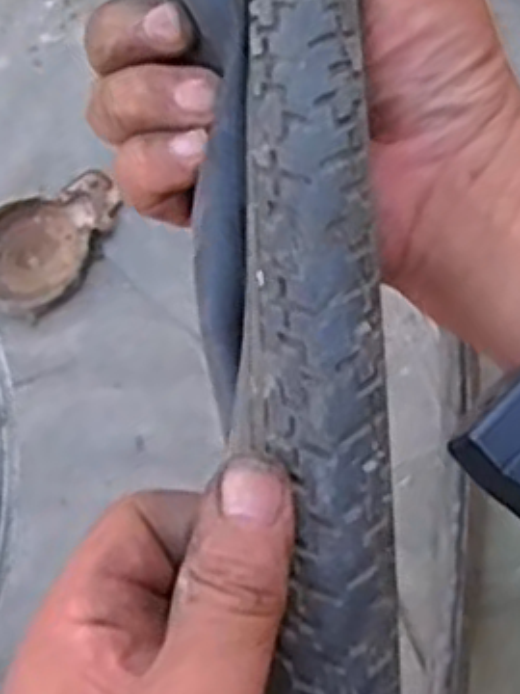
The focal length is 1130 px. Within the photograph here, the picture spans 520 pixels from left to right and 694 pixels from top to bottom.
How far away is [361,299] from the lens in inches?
10.59

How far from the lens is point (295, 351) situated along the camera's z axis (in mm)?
268

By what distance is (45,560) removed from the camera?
905 mm

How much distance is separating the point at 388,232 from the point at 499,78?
5.3 centimetres

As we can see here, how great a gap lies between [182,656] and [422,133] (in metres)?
0.14

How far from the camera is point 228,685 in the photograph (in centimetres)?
25.2

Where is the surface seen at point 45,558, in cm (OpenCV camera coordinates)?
(-16.0, 15.6, 90.9)

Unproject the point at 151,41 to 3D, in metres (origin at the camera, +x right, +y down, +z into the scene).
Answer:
(-0.031, -0.086, 0.314)

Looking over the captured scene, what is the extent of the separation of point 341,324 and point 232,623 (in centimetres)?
7.0

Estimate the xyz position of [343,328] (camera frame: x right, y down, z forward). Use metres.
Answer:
(0.020, -0.004, 0.268)

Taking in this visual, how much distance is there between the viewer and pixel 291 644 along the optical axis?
0.911 feet

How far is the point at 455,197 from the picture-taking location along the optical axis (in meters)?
0.30

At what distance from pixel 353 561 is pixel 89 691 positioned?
6.4 centimetres

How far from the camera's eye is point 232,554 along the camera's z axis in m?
0.26

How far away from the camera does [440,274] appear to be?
0.31 metres

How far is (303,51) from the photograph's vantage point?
0.909 ft

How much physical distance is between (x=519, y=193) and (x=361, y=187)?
5.2 cm
